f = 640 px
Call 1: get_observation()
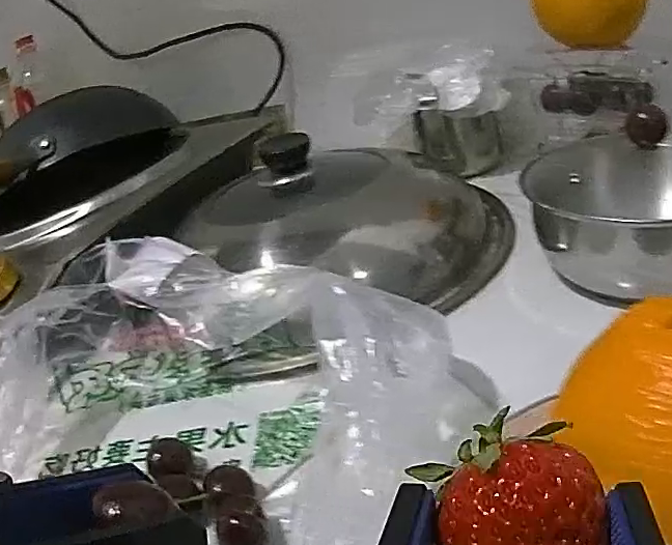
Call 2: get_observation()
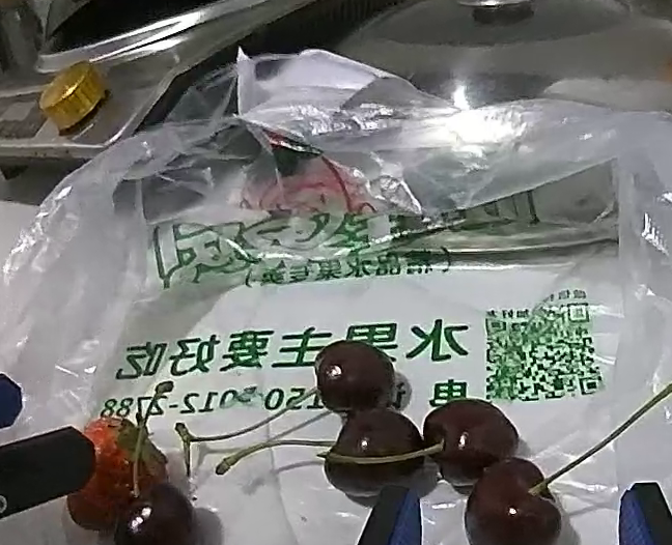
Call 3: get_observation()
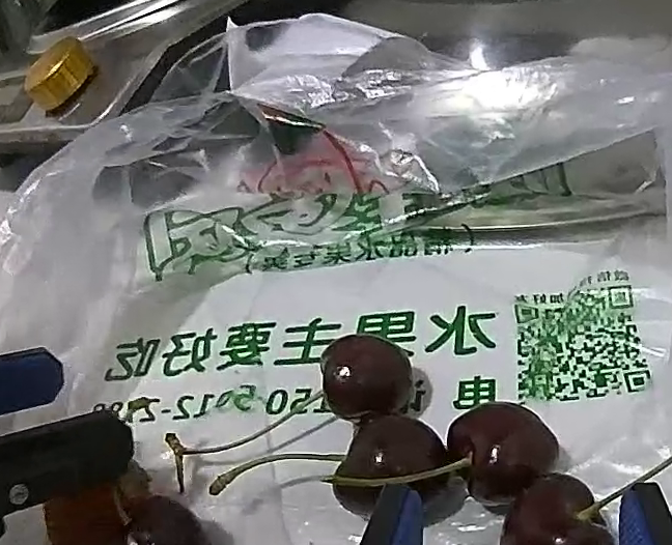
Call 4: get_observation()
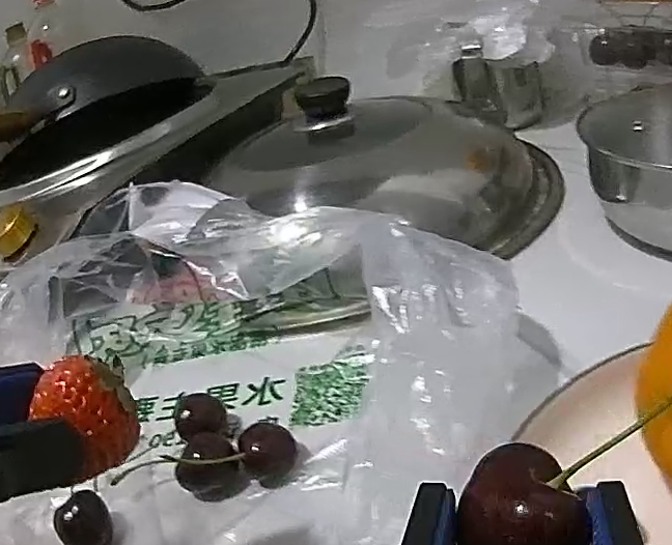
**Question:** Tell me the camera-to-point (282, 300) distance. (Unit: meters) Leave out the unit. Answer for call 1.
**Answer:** 0.342

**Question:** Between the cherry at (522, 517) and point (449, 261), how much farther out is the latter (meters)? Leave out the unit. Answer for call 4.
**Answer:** 0.174

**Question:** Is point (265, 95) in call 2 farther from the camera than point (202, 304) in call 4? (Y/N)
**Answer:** N.

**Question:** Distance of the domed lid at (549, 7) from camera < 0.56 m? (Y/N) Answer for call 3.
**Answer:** Y.

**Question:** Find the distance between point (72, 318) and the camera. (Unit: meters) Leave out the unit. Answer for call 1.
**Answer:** 0.412

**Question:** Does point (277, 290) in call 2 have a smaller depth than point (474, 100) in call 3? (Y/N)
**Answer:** N.

